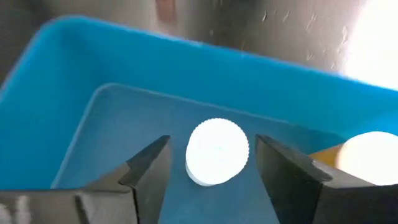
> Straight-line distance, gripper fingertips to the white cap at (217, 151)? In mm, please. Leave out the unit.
15
